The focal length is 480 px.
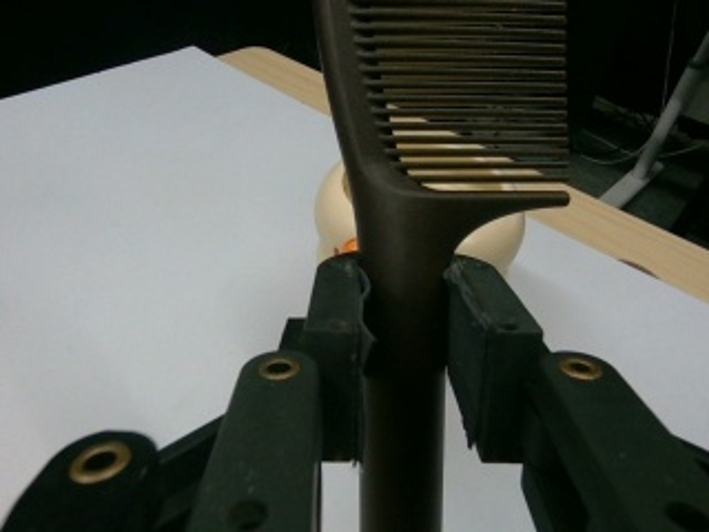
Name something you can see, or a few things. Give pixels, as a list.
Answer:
- comb [424, 142]
- holder [490, 236]

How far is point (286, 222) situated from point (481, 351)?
300mm

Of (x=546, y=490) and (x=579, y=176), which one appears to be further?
(x=579, y=176)

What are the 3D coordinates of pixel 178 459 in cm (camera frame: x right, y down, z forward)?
(-2.4, 2.6, 6.5)

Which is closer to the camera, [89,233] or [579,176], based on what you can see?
[89,233]

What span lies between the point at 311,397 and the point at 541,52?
7.7 cm

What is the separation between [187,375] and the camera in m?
0.267

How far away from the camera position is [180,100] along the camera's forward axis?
1.610ft

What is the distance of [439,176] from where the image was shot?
0.298ft

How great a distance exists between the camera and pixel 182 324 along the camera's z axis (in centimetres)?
29.1

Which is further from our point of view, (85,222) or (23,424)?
(85,222)

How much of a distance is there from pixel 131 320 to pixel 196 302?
0.038 m

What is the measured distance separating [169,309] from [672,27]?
1687 millimetres

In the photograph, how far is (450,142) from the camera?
91mm

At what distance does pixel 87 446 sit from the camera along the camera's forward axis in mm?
60

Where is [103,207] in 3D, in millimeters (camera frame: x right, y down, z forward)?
(-191, -45, 368)

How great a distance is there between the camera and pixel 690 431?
24.9cm

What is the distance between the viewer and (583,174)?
62.87 inches
